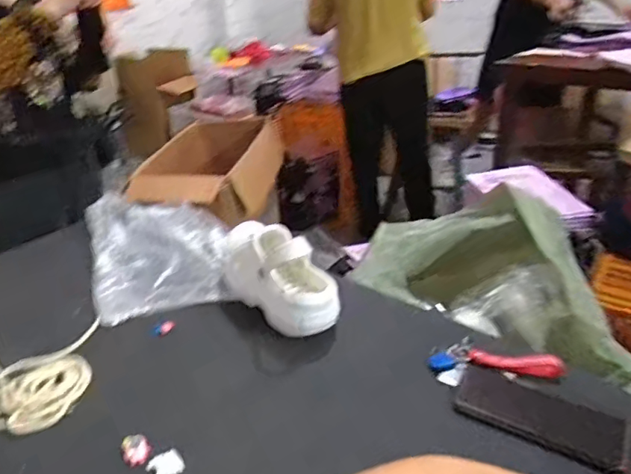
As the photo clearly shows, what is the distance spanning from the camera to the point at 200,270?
0.880 m

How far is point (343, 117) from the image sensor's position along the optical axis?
2433 mm

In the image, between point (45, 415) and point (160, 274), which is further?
point (160, 274)

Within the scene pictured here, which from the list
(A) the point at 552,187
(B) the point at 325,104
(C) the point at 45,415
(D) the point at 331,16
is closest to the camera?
(C) the point at 45,415

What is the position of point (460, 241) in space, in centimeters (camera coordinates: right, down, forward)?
(26.8, 0.8, 104.1)

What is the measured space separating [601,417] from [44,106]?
121.2 cm

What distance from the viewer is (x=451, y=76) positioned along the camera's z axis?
2427 mm

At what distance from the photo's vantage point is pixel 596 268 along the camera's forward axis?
1.620 m

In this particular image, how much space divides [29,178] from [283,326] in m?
0.860

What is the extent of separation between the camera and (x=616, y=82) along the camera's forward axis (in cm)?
202.3

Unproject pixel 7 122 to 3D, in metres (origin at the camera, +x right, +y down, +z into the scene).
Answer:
(-0.726, -0.270, 1.136)

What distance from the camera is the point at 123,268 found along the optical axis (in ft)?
2.907

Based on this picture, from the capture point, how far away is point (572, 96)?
2461 mm

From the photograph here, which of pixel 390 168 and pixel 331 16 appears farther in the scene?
pixel 390 168

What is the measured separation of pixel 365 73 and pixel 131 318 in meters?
1.755

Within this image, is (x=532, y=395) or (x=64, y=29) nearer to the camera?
(x=532, y=395)

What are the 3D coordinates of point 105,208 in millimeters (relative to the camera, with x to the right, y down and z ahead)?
(-416, -56, 983)

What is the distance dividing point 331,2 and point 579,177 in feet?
3.922

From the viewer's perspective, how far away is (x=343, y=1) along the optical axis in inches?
81.45

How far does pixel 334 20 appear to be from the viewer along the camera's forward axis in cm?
214.5

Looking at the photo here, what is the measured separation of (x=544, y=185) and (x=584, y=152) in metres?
0.875

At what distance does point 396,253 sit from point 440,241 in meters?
0.158

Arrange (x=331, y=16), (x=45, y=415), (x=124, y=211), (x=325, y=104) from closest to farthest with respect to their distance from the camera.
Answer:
(x=45, y=415) < (x=124, y=211) < (x=331, y=16) < (x=325, y=104)
